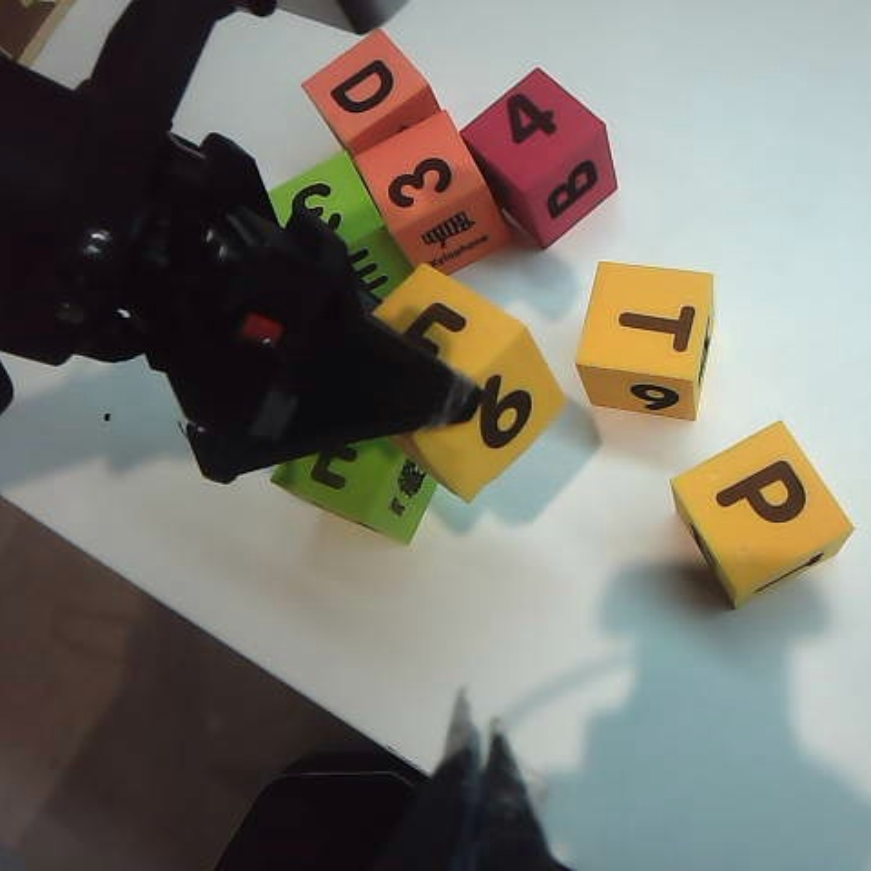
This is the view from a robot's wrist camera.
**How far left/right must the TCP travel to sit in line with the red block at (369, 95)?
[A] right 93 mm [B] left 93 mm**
[B] left 93 mm

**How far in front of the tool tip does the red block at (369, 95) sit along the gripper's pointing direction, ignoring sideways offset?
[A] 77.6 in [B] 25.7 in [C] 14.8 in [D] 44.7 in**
[C] 14.8 in

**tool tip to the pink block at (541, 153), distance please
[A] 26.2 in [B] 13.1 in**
[B] 13.1 in

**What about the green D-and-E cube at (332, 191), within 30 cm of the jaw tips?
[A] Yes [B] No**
[B] No

